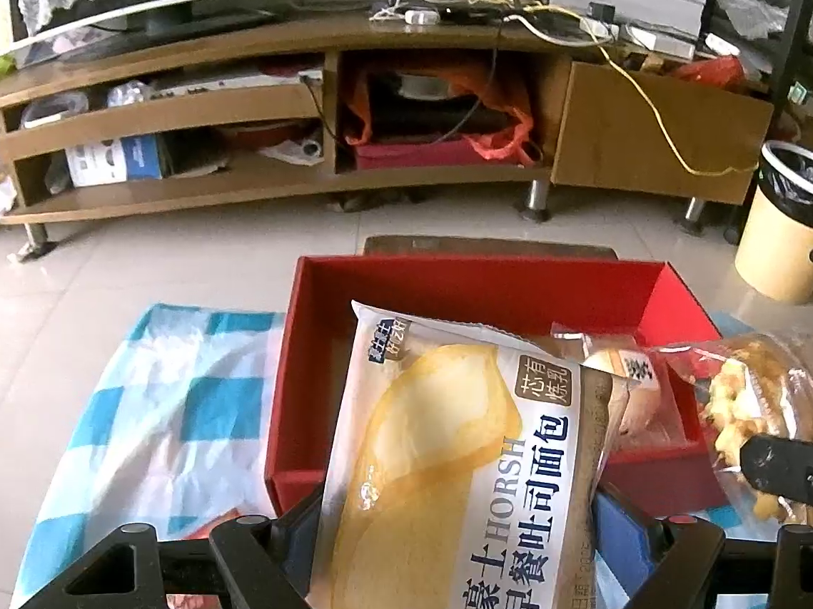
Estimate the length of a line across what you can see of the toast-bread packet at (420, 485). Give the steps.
Physical span ≈ 6.9 cm
Endpoints: (327, 472), (590, 510)
Span in the image = √((590 − 327)² + (510 − 472)²) = 266 px
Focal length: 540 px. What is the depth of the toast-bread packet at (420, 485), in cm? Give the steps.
Distance from the camera = focal length × physical span ÷ span in the image = 540 × 6.9 ÷ 266 = 14.0 cm
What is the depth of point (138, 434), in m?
0.298
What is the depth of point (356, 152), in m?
0.892
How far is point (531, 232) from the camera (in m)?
1.030
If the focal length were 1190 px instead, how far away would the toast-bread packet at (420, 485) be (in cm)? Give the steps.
Distance from the camera = focal length × physical span ÷ span in the image = 1190 × 6.9 ÷ 266 = 30.9 cm
